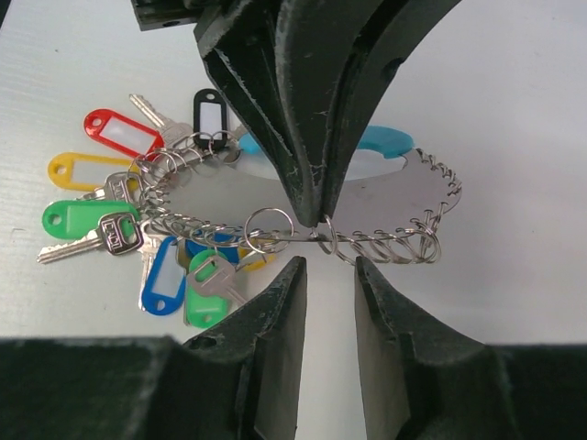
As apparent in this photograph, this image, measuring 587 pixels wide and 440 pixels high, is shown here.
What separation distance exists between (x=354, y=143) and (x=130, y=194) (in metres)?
0.159

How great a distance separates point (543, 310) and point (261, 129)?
280mm

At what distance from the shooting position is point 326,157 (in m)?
0.135

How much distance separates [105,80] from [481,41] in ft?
1.106

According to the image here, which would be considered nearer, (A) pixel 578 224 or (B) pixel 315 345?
(B) pixel 315 345

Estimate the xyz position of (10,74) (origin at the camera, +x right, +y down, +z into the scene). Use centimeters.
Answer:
(-16.9, -8.8, 25.5)

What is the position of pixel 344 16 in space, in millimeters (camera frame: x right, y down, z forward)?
(11, -43, 82)

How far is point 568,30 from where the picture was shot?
0.418 metres

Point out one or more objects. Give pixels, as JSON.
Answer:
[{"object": "light-blue band", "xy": [384, 141]}]

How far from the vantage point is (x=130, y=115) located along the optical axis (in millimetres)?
265

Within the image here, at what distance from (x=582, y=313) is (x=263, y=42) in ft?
1.123

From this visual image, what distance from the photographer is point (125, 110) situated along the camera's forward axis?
0.265m

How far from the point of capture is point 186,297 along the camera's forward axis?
9.26 inches

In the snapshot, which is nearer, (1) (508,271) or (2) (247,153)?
(2) (247,153)

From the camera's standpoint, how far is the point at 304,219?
0.163m

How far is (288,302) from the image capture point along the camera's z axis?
0.100 m

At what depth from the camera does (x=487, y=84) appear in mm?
359
